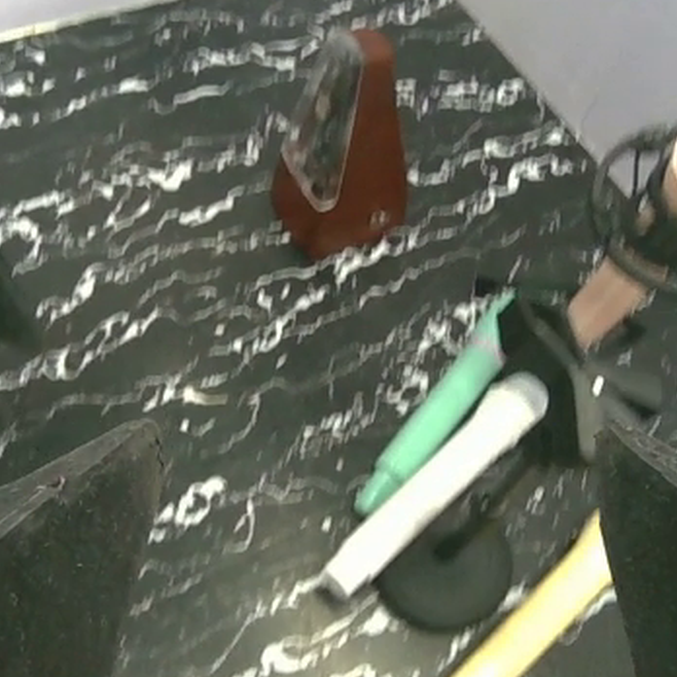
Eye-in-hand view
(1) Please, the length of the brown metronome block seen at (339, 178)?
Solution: 181 mm
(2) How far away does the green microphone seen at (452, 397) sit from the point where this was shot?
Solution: 614 mm
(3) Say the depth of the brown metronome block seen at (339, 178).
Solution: 630 mm
